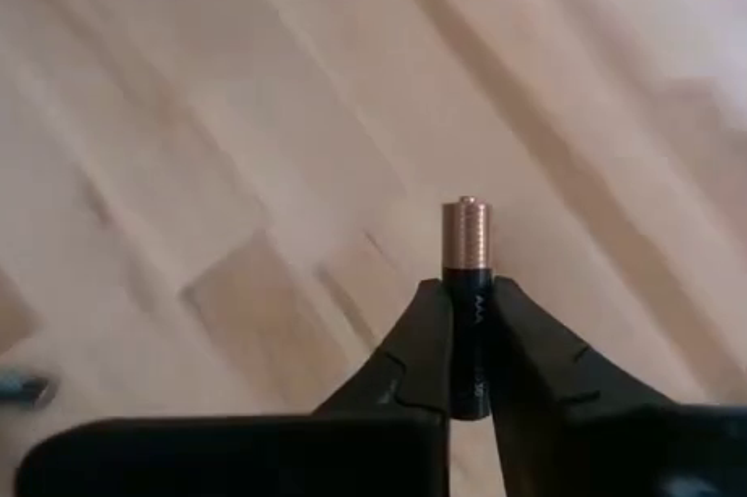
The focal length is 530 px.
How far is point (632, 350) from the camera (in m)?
0.185
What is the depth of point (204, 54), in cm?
18.1
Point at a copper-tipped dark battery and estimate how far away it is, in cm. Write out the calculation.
Pixel: (467, 214)
Endpoints: (467, 198), (467, 420)
Apparent span = 420 − 198 = 222 px
Real span ≈ 4.0 cm
Depth = focal length × real span / apparent span = 530 × 4.0 / 222 = 9.5 cm
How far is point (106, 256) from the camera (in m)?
0.177
